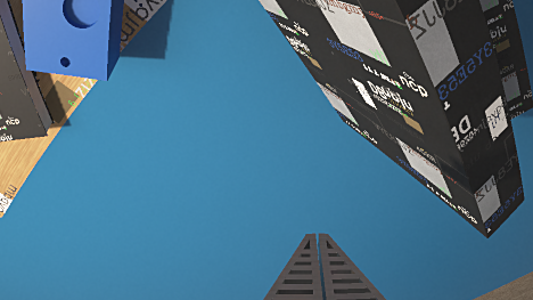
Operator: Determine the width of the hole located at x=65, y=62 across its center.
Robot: 0.8 cm
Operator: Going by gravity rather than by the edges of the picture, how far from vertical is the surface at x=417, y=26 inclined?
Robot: 68°
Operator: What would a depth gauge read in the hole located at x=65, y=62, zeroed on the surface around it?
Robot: 0.5 cm
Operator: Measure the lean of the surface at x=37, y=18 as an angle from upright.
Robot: 90°
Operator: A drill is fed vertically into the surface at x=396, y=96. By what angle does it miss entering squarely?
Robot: 68°
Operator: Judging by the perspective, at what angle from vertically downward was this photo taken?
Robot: 42°
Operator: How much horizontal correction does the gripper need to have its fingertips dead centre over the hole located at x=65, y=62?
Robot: 15.8 cm
